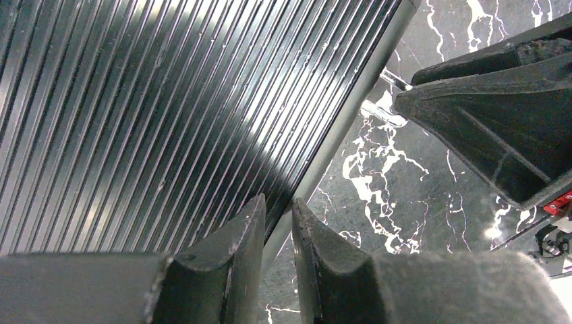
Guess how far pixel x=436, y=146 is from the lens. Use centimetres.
approximately 25.7 centimetres

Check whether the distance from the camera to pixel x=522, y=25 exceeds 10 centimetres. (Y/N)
Y

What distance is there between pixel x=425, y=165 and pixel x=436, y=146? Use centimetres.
approximately 2.0 centimetres

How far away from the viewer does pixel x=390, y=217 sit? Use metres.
approximately 0.273 metres

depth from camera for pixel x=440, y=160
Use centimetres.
approximately 26.5 centimetres

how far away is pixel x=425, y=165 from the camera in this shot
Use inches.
approximately 10.3 inches

